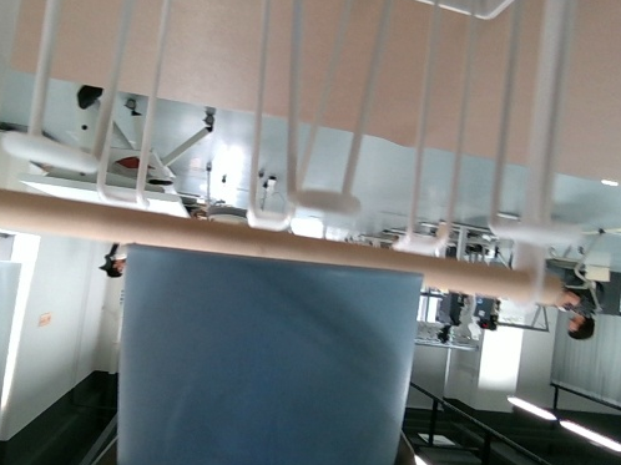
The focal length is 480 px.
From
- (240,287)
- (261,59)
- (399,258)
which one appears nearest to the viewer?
(240,287)

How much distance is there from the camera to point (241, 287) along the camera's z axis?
0.095 meters

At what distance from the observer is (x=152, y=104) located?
0.263m

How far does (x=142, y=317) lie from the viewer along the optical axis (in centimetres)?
9.8

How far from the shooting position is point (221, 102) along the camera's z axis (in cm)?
54.1

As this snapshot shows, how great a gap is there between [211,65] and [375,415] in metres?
0.404

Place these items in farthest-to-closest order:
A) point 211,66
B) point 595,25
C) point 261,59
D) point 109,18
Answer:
point 211,66 → point 261,59 → point 109,18 → point 595,25

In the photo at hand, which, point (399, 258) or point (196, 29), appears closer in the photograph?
point (399, 258)

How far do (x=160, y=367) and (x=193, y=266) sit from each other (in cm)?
2.3

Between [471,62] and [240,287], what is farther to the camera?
[471,62]

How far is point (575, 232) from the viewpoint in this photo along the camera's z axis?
147 millimetres

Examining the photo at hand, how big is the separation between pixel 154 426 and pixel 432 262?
0.430ft

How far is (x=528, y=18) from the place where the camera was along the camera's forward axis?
1.008 ft

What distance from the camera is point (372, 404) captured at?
0.105 meters

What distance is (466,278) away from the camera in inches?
7.80

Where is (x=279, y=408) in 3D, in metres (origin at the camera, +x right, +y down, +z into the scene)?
(-0.006, 0.036, 0.098)

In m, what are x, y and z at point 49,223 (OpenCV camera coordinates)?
(-0.092, -0.003, 0.166)

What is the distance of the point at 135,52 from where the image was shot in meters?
0.427

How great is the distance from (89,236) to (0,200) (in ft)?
0.101

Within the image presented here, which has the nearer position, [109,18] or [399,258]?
[399,258]

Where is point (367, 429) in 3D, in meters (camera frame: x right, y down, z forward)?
(0.013, 0.044, 0.105)

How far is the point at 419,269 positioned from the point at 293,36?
0.227 meters

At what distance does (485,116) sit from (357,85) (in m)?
0.135
